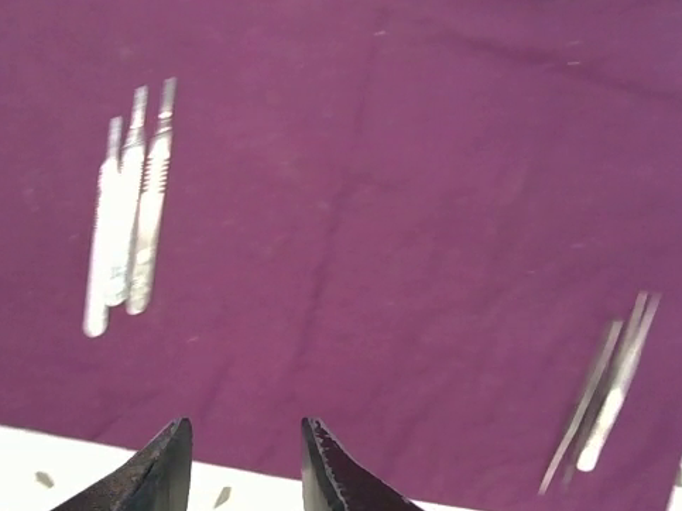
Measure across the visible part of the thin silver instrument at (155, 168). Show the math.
Real span ≈ 13.6 cm
Edge pixels: (136, 313), (168, 79)
Span in the image = √((168 - 136)² + (313 - 79)²) = 236 px
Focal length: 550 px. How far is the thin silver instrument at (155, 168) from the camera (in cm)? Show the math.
Depth = focal length × real span / span in the image = 550 × 13.6 / 236 = 31.7 cm
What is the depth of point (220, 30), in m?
0.32
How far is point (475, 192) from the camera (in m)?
0.35
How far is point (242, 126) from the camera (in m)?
0.32
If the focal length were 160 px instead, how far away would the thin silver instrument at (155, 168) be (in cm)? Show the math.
Depth = focal length × real span / span in the image = 160 × 13.6 / 236 = 9.2 cm
